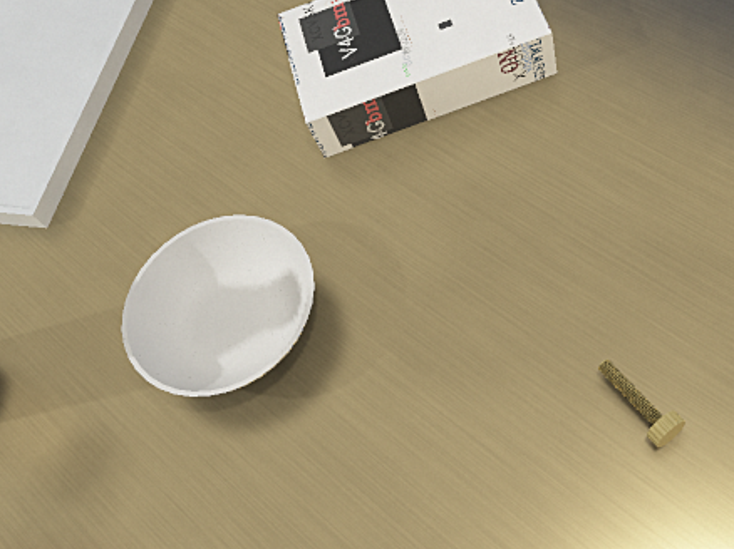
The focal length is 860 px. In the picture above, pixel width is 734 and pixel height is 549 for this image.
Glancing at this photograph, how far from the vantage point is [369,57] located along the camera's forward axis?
0.57 m

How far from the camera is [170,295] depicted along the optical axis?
54.7 centimetres

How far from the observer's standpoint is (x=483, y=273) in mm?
507

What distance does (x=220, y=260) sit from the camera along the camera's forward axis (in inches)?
21.77

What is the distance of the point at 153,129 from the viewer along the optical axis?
2.106ft

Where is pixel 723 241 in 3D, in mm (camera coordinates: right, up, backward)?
(202, 19, -473)

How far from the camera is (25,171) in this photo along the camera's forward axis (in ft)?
2.14

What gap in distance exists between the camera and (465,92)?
1.843 ft

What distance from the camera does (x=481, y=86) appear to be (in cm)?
56.0

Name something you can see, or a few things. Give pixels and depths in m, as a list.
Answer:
- bowl (218,305): 0.545 m
- tray (4,62): 0.719 m
- bolt (659,424): 0.414 m
- box (416,44): 0.561 m
